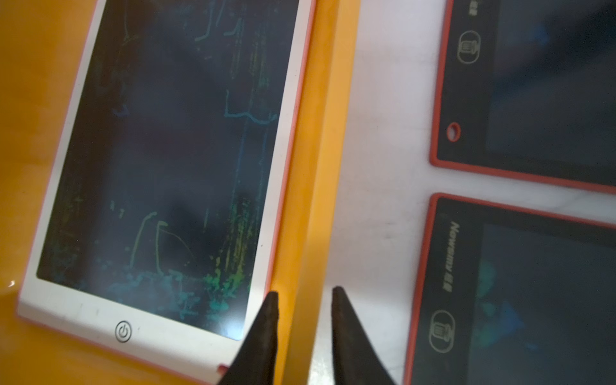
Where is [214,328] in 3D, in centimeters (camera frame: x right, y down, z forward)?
(-5.4, 8.3, 13.3)

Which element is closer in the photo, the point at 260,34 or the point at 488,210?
the point at 488,210

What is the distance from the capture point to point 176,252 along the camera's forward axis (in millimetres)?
140

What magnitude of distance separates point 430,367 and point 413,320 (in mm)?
24

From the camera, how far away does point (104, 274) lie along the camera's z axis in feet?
0.476

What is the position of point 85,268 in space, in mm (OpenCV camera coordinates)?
(-148, 54, 147)

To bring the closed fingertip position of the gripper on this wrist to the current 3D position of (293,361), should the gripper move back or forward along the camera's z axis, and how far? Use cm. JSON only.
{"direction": "back", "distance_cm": 3.2}

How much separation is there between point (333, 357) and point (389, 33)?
177mm

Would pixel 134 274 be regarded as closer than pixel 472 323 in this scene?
No

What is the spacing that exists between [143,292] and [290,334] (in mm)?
127

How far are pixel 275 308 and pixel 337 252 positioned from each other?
0.062 meters

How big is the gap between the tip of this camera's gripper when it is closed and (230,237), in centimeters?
6.4

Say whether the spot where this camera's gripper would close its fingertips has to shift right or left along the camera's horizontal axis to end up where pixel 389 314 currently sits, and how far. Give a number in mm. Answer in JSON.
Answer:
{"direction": "right", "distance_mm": 52}

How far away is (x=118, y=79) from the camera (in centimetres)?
15.6

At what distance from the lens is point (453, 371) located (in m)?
0.118

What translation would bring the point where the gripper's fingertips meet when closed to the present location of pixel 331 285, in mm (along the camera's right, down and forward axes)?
(18, 8, 39)

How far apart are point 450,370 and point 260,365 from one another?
12.0 centimetres

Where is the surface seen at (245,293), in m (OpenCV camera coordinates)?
(-0.034, 0.062, 0.132)

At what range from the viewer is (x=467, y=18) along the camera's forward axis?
0.138 m

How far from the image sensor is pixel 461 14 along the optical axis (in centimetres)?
13.9

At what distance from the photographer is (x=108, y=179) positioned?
14.9 centimetres

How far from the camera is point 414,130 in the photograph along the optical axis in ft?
0.446

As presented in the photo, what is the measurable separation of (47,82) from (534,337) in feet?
1.154

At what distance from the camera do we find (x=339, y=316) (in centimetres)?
7.7
